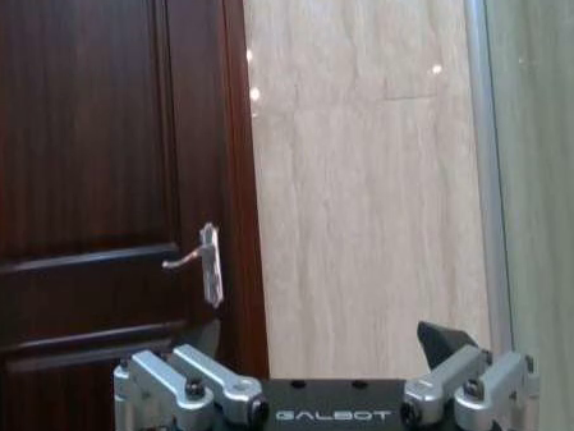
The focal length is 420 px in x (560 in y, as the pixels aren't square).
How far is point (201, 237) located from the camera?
0.95 metres

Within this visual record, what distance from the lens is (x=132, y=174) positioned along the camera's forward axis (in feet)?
3.09

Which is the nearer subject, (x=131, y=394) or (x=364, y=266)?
(x=131, y=394)

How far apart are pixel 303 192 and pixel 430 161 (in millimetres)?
279

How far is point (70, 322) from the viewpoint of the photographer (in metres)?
0.93

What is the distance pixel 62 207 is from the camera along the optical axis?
0.94 meters

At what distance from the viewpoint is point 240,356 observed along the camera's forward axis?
2.766 ft

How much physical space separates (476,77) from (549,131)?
0.655ft

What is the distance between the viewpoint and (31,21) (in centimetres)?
93.0

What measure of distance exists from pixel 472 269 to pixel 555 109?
11.57 inches

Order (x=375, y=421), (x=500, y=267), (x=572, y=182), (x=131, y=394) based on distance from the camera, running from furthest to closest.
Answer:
(x=500, y=267) → (x=572, y=182) → (x=131, y=394) → (x=375, y=421)

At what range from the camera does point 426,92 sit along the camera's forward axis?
868mm

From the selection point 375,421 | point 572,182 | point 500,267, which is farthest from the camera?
point 500,267

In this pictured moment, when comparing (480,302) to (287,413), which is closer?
(287,413)

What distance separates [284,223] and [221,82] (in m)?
0.26

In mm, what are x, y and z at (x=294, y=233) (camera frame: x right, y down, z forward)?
(19, 27, 855)

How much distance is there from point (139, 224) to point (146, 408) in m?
0.84

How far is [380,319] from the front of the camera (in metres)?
0.86

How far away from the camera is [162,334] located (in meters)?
0.94

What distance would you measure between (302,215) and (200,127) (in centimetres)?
29.4

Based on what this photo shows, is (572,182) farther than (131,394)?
Yes

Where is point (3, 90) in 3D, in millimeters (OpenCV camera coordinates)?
(-642, -214, 928)

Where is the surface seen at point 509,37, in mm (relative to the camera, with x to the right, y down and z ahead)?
(469, -280, 827)
